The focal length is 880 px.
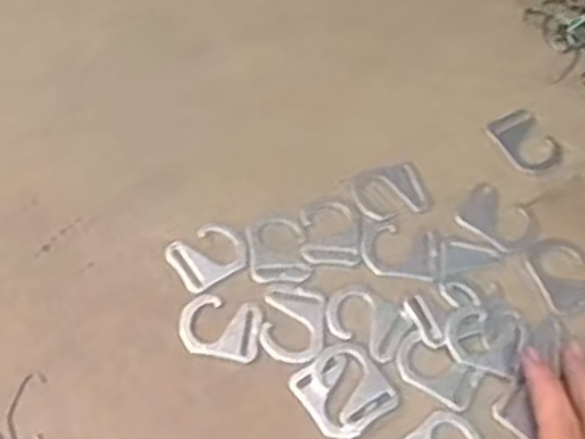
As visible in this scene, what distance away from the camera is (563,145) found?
0.591 meters

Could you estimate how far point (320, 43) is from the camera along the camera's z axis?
23.45 inches

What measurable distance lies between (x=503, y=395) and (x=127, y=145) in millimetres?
255

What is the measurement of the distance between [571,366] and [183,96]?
27.1 centimetres

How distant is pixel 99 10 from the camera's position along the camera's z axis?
58.1cm

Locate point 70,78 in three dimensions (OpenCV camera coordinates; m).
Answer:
(-0.144, -0.091, 0.559)

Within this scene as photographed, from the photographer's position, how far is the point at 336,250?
534mm

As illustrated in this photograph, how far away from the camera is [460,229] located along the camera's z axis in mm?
551

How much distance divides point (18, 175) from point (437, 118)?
0.890 ft

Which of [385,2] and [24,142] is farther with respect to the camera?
[385,2]

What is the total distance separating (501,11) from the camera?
63.8 centimetres

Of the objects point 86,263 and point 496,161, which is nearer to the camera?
point 86,263

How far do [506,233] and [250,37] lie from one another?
20.3 cm

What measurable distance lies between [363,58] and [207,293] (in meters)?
0.199

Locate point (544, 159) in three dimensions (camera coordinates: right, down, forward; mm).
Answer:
(155, -39, 585)

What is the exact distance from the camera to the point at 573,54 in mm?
627

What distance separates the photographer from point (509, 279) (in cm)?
53.9

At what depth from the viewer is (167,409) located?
18.64 inches

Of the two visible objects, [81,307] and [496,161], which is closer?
[81,307]

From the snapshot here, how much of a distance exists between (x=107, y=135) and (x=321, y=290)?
16.2 cm

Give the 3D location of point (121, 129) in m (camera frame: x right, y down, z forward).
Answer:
(-0.108, -0.057, 0.550)
